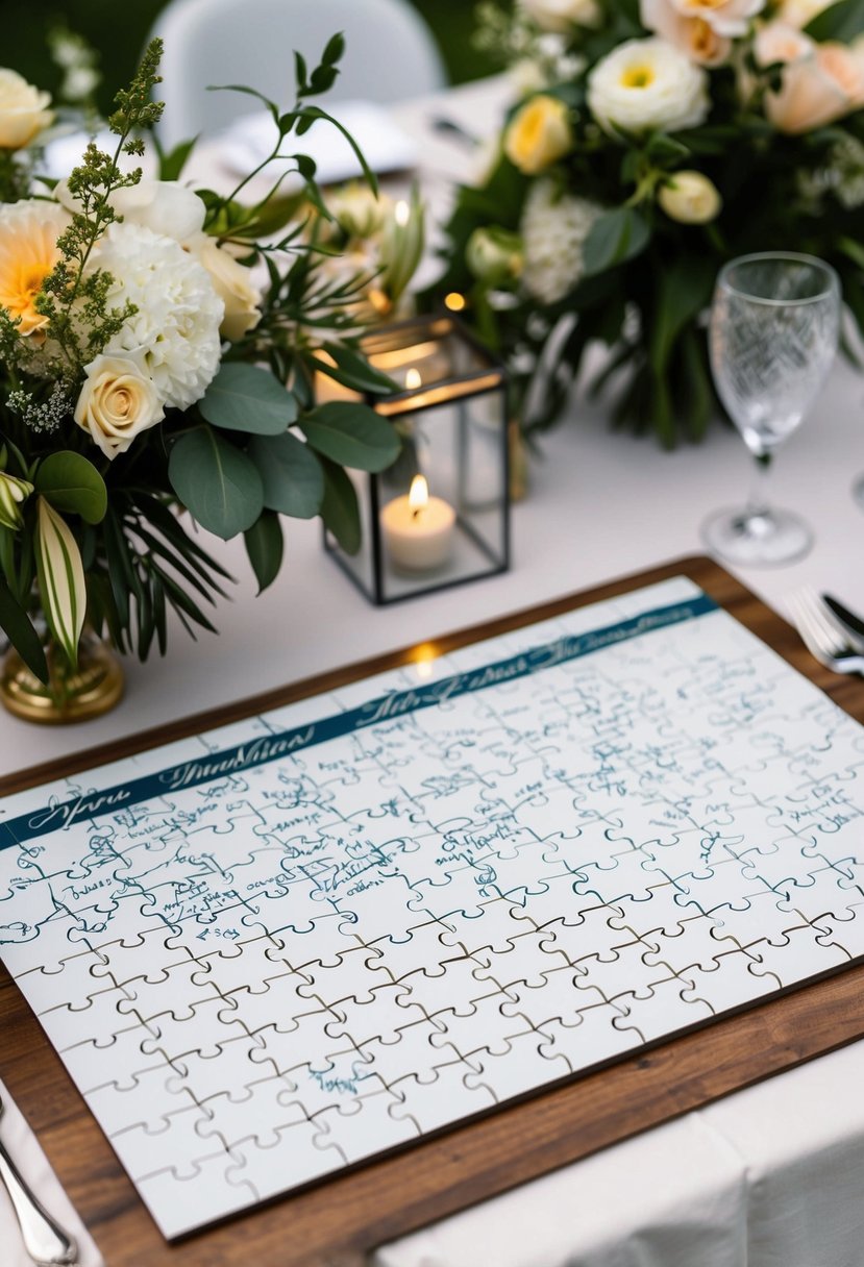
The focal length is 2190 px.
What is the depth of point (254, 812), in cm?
109.1
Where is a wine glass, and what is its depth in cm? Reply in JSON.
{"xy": [768, 386], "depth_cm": 122.0}
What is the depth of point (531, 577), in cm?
125.3
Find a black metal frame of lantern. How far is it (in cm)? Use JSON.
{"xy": [459, 463], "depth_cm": 121.9}
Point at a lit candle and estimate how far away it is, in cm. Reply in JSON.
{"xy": [418, 528], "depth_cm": 122.0}
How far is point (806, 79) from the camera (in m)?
1.250
